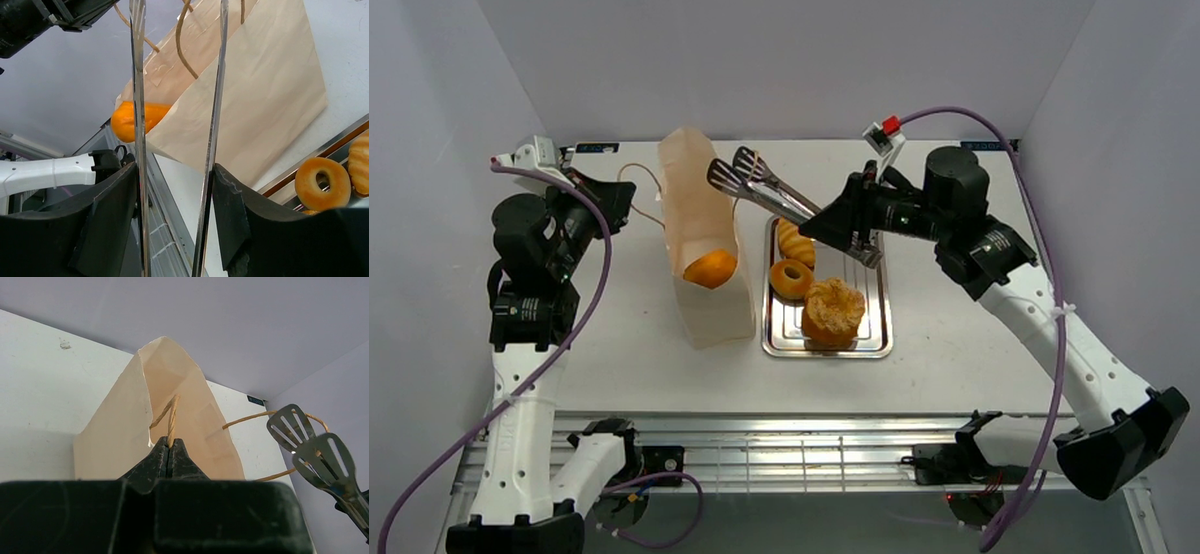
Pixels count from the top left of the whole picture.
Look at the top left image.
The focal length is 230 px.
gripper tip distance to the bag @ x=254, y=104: 8.7 inches.
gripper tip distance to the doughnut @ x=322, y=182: 13.6 inches.
